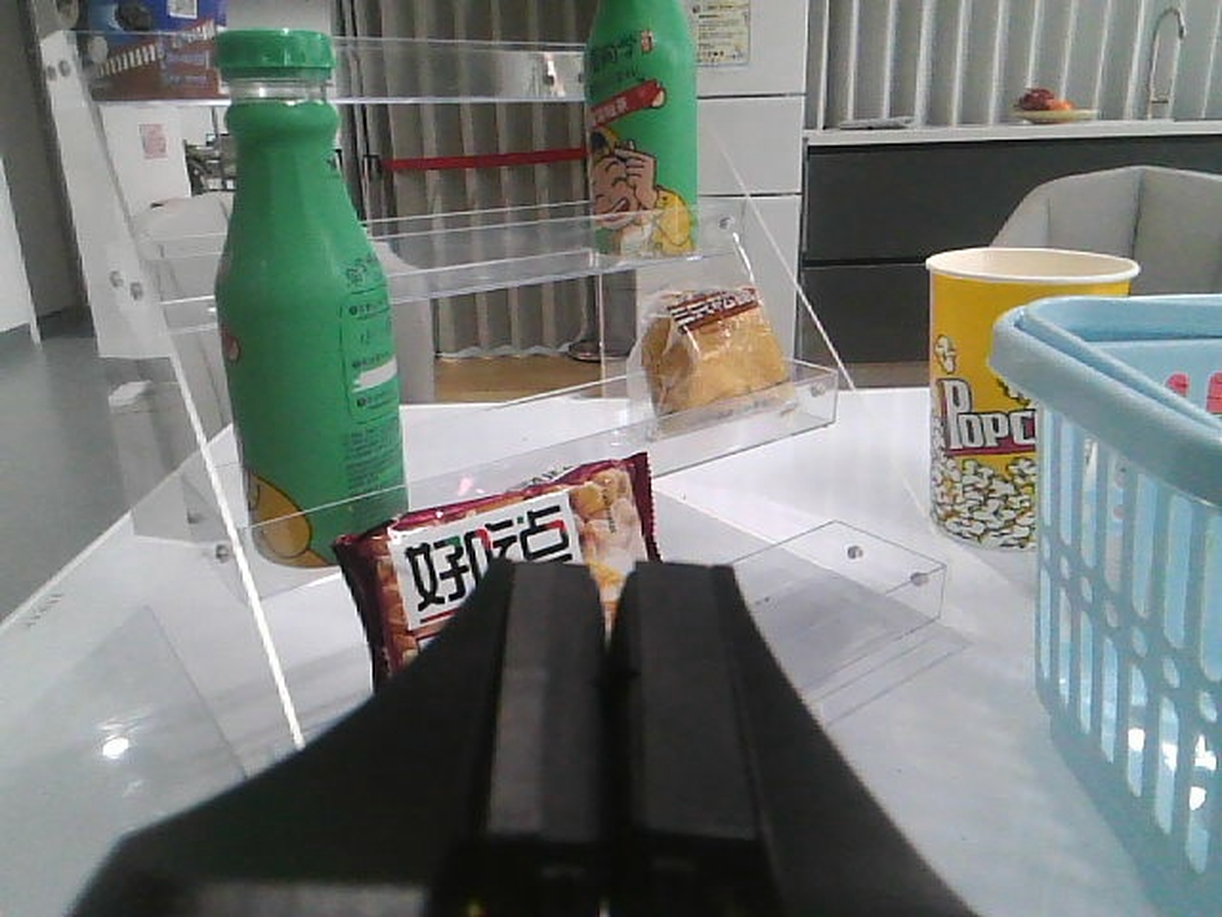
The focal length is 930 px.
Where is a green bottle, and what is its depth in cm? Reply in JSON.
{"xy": [302, 304], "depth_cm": 35.1}
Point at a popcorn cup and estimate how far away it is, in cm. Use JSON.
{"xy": [982, 425], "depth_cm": 57.6}
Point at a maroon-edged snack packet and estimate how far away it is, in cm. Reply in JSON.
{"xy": [413, 568], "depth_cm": 35.1}
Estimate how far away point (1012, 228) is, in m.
1.620
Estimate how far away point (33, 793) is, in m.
0.404
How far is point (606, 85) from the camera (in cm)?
52.4
